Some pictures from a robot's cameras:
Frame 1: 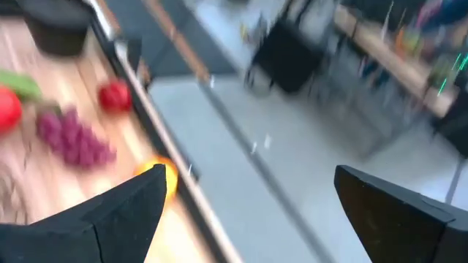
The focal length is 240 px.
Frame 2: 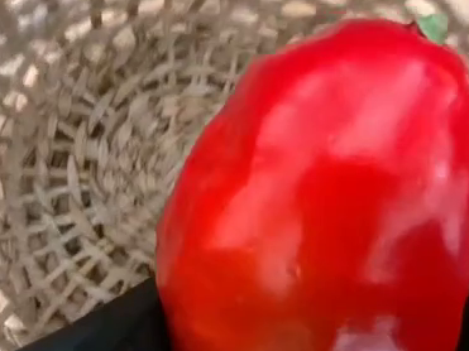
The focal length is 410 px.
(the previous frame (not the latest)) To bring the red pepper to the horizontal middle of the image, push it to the right.
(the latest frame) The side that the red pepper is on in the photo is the right.
